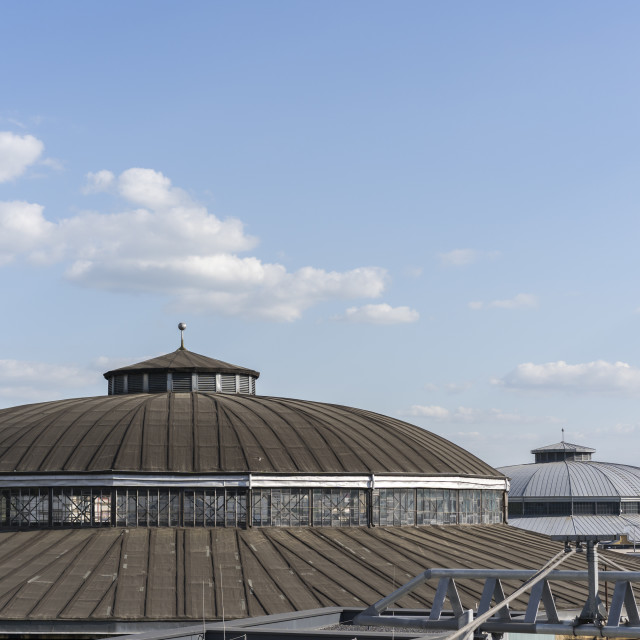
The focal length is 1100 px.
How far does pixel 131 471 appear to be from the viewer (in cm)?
5600

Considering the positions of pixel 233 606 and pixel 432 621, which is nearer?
pixel 432 621

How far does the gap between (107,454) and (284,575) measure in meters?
13.6

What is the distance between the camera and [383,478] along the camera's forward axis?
5975 cm

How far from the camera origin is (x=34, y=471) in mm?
56625

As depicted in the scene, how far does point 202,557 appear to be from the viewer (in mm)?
51344

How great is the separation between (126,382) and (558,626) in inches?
1881

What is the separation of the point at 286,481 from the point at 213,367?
16882mm

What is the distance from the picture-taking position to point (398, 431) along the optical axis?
224 feet

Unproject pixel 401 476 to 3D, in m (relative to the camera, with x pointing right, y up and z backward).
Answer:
(4.50, -8.65, -60.62)

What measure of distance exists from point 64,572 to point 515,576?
2415 cm

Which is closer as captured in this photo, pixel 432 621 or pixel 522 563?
pixel 432 621

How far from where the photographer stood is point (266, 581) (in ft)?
158

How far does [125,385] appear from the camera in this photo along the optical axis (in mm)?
73250

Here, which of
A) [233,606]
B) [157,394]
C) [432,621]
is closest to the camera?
[432,621]

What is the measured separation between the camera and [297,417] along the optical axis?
65.1 meters

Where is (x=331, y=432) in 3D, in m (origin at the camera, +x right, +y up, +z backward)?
(0.66, -6.50, -63.41)

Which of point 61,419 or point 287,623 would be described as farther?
point 61,419

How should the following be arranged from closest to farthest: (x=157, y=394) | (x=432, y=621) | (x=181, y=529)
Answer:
(x=432, y=621)
(x=181, y=529)
(x=157, y=394)

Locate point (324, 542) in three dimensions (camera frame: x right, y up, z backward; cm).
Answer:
(23, -1117, -5509)

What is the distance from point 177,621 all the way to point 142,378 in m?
30.7

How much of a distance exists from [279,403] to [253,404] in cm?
246

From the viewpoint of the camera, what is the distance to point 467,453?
71.1 m
